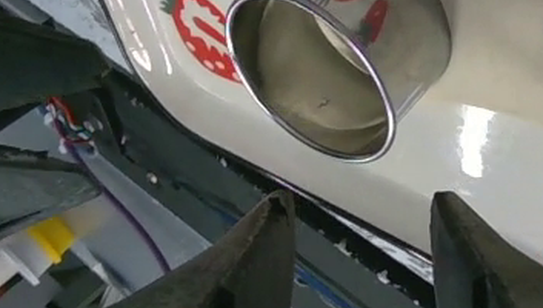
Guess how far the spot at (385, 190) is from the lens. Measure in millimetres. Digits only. 277
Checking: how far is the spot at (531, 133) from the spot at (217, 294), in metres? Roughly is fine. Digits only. 0.14
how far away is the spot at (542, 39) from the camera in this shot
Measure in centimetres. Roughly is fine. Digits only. 16
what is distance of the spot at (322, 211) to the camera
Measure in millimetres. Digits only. 338
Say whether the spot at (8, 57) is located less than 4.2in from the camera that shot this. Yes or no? no
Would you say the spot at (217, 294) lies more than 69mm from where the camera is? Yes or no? yes
